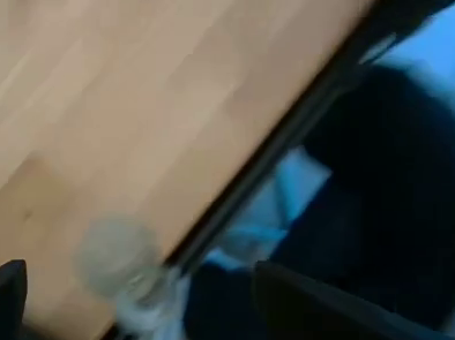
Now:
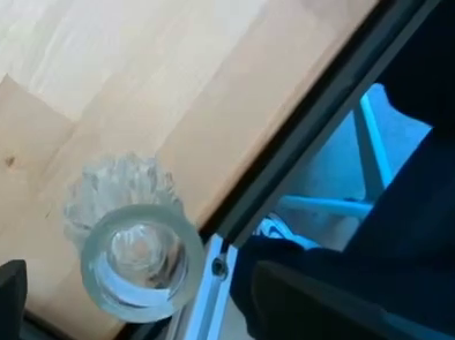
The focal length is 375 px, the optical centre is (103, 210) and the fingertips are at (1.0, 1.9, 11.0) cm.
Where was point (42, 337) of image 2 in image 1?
out of view
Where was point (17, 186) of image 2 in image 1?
[33, 232]
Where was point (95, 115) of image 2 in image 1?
[94, 183]
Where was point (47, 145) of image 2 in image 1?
[58, 203]
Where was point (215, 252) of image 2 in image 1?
[174, 278]
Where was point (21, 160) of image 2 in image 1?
[37, 214]
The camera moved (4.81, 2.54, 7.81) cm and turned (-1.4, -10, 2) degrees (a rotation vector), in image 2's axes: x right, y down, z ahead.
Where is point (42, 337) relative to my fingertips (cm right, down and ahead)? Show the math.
Same point in image 1: out of view, so can't triangulate
Depth ≈ 23.0 cm
Right of the camera = (x − centre x) × depth ÷ focal length = (42 − 103) × 23.0 ÷ 375 = -3.7 cm
Down from the camera = (y − centre y) × depth ÷ focal length = (337 − 210) × 23.0 ÷ 375 = 7.8 cm
Offset = (right, down, depth) − fingertips = (-3.7, 7.8, 23.0) − (1.0, 1.9, 11.0) = (-4.7, 5.9, 12.0) cm
Between the fingers? no
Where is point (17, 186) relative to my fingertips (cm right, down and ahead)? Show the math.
Same point in image 1: (33, 232)
Lens distortion: small
With the camera's turn undone = (33, 232) rotated by (1.4, 10, -2) degrees = (100, 224)
Parallax in x = 100 − 17 = 83 px
Pixels from centre = 100 − 103 = -3 px
Depth = (focal length × move right − pixels from centre × move ahead) ÷ parallax = (375 × 4.81 − (-3) × 7.81) ÷ 83 = (1803.75 − (-23.43)) ÷ 83 = 1827.18 ÷ 83 = 22.0 cm
Right of the camera = (x − centre x) × depth ÷ focal length = (17 − 103) × 22.0 ÷ 375 = -5.0 cm
Down from the camera = (y − centre y) × depth ÷ focal length = (186 − 210) × 22.0 ÷ 375 = -1.4 cm
Offset = (right, down, depth) − fingertips = (-5.0, -1.4, 22.0) − (1.0, 1.9, 11.0) = (-6.0, -3.3, 11.0) cm
Between the fingers? no
